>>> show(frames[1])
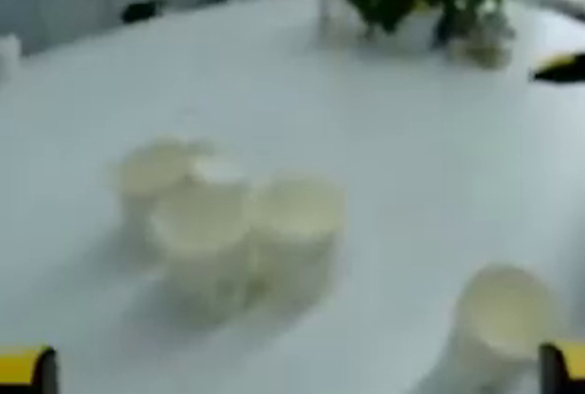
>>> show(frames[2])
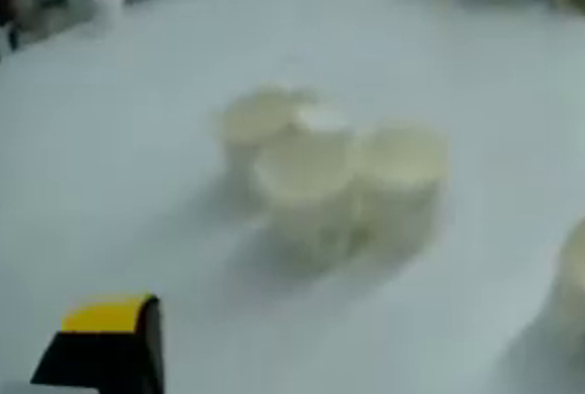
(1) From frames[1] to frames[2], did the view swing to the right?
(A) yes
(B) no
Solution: (B)
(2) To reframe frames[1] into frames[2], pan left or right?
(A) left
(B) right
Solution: (A)
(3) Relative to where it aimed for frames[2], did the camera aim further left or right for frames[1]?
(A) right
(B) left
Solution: (A)
